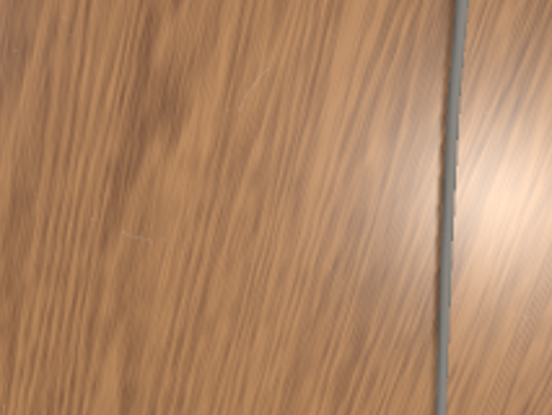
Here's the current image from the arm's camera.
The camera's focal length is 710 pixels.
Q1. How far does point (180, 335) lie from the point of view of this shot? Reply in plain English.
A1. Point (180, 335) is at a depth of 346 mm.

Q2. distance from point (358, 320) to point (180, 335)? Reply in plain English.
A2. Point (358, 320) and point (180, 335) sit about 89 mm from each other.

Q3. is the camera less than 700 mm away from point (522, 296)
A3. Yes

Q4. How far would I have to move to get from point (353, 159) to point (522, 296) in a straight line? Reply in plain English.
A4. A straight line from point (353, 159) to point (522, 296) would be 111 mm long.

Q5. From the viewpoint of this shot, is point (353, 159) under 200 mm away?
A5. No

